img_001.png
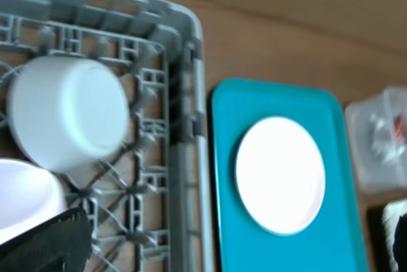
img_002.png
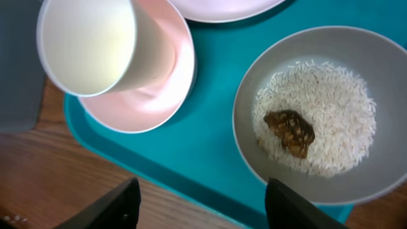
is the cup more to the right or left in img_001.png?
Left.

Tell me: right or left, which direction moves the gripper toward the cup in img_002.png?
Left.

